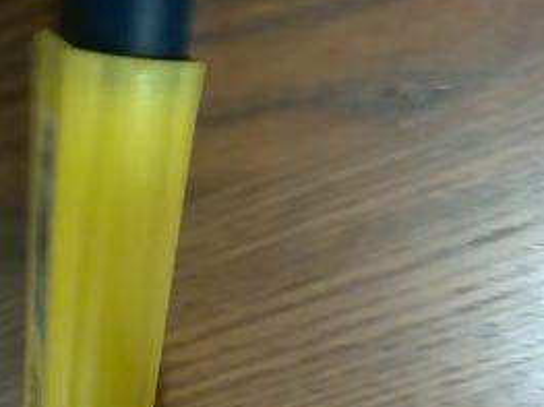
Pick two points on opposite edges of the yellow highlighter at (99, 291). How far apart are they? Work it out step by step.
Actual size ≈ 1.9 cm
Edge pixels: (29, 289), (168, 293)
Size in the image = √((168 − 29)² + (293 − 289)²) = 139 px
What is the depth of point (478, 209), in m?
0.093
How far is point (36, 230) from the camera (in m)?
0.089
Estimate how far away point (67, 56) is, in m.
0.077
